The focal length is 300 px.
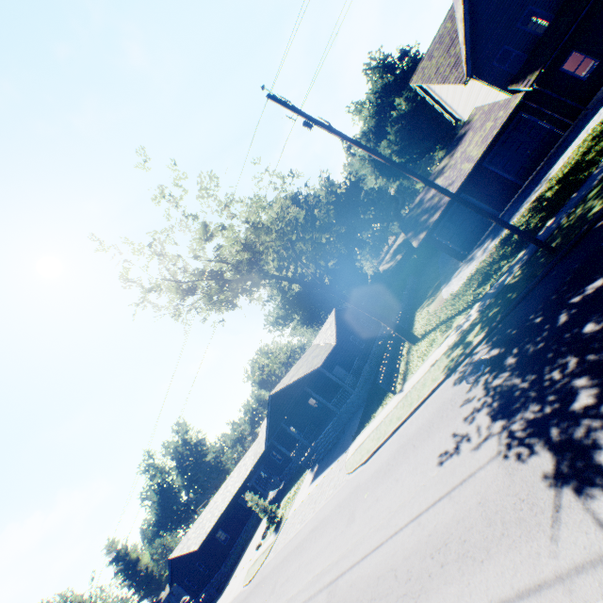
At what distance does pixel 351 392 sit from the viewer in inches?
941

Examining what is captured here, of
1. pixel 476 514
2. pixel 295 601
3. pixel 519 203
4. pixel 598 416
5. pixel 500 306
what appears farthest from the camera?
pixel 519 203

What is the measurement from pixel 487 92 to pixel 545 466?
23896 millimetres

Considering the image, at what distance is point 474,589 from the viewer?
210 inches

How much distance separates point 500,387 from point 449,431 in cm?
214

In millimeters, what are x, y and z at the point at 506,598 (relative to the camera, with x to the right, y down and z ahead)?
(3213, 4660, 4727)

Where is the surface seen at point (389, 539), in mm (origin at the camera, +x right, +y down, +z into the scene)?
(2545, 6873, 8711)

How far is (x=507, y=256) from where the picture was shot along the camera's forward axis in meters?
14.3

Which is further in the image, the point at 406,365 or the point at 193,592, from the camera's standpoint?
the point at 193,592

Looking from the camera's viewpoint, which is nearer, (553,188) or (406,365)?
(553,188)

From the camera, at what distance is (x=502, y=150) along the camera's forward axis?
65.8 feet

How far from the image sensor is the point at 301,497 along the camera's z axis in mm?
23625

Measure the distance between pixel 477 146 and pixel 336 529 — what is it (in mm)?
24024

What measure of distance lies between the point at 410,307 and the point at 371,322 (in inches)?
237

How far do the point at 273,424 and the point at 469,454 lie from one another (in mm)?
22745

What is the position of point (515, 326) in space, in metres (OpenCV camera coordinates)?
(6.86, 0.80, 9.65)

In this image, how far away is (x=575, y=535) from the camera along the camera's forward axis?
4387mm

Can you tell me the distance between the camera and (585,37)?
1719 centimetres

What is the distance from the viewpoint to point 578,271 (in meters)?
8.38

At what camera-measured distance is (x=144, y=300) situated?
19469 millimetres

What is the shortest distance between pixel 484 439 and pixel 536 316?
4058 mm

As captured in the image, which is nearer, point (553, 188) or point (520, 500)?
point (520, 500)

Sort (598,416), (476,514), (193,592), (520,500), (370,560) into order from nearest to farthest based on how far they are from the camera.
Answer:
(598,416) < (520,500) < (476,514) < (370,560) < (193,592)
